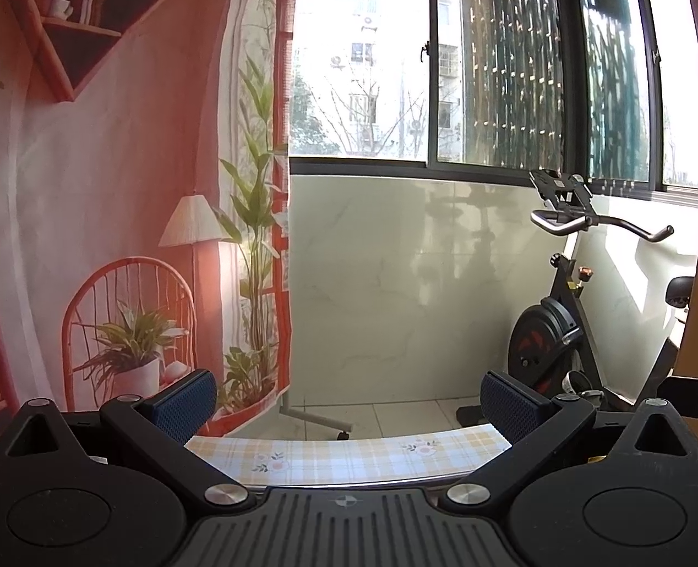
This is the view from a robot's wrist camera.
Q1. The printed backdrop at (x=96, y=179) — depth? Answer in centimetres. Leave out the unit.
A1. 69

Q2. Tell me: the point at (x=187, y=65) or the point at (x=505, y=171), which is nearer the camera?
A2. point at (x=187, y=65)

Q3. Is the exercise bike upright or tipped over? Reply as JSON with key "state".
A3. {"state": "upright"}

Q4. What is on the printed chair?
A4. a potted plant

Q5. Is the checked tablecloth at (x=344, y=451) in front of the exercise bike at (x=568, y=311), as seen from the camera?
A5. yes

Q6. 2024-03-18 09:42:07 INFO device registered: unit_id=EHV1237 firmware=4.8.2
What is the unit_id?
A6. EHV1237

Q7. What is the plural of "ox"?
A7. oxen

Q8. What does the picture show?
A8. A gripper's view over a cloth-covered surface, with a pink printed backdrop on the left, windows behind and an exercise bike on the right.

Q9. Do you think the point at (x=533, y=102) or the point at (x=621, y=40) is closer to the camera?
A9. point at (x=621, y=40)

